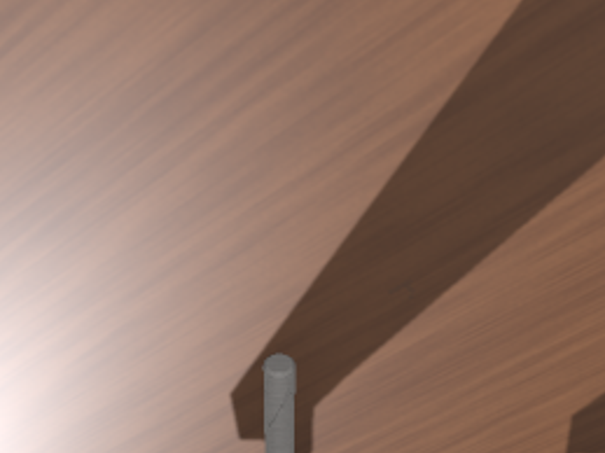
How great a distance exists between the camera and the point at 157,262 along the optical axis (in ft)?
0.395

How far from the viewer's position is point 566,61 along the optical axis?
3.82 inches

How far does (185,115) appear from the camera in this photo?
0.107 m

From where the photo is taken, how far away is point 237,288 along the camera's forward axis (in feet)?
0.400

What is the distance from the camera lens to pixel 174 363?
0.432 feet
